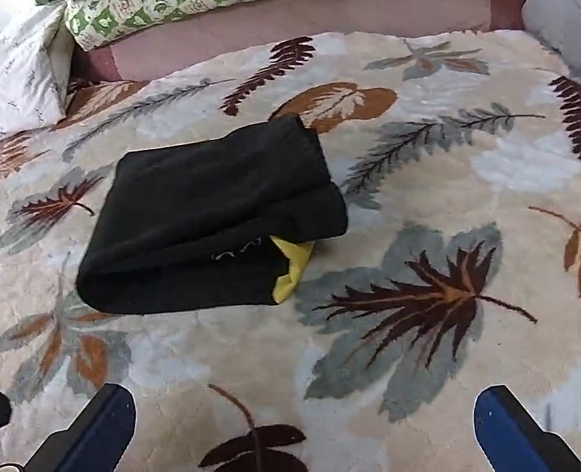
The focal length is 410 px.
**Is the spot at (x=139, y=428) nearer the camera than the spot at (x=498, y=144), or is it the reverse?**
spot at (x=139, y=428)

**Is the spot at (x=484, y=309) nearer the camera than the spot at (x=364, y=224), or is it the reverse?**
spot at (x=484, y=309)

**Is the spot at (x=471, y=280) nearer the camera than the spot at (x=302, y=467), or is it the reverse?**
spot at (x=302, y=467)

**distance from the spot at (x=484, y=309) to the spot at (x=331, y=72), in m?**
0.37

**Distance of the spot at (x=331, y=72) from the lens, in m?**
0.50

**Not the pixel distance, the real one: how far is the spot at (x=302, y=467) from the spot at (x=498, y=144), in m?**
0.32

